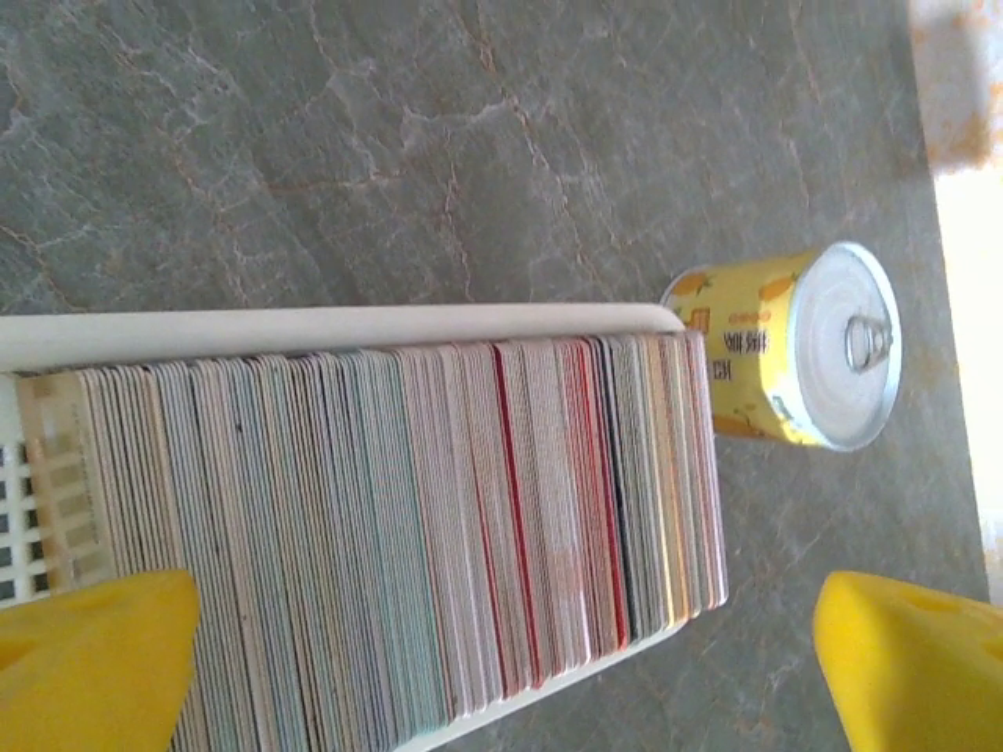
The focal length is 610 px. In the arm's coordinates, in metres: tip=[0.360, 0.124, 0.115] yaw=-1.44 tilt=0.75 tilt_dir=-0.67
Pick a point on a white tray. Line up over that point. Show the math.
White tray: pixel (314, 329)
Spot straight below the gripper: (396, 544)
Error right in the image ≈ -0.014 m
Error up in the image ≈ 0.045 m
Image right, in the arm's axes = (cos(yaw), sin(yaw)) = (cos(-1.44), sin(-1.44)) = (0.130, -0.991)
Image up, in the arm's axes = (-sin(yaw), cos(yaw)) = (0.991, 0.130)
Move = error right × image right + error up × image up = -0.014 × (0.130, -0.991) + 0.045 × (0.991, 0.130) = (0.043, 0.020) m
New position = tip + move = (0.360, 0.124) + (0.043, 0.020) = (0.403, 0.144) m
Length of the move = √(0.043² + 0.020²) = 0.047 m
Lined up to begin with (within 0.02 m)? 0.047 ≥ 0.02, so no
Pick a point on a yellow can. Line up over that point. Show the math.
Yellow can: pixel (800, 353)
Spot straight below the gripper: (396, 544)
Error right in the image ≈ 0.141 m
Error up in the image ≈ 0.045 m
Image right, in the arm's axes = (cos(yaw), sin(yaw)) = (cos(-1.44), sin(-1.44)) = (0.130, -0.991)
Image up, in the arm's axes = (-sin(yaw), cos(yaw)) = (0.991, 0.130)
Move = error right × image right + error up × image up = 0.141 × (0.130, -0.991) + 0.045 × (0.991, 0.130) = (0.063, -0.134) m
New position = tip + move = (0.360, 0.124) + (0.063, -0.134) = (0.423, -0.010) m
Length of the move = √(0.063² + (-0.134)²) = 0.148 m
Lined up to begin with (within 0.02 m)? 0.148 ≥ 0.02, so no
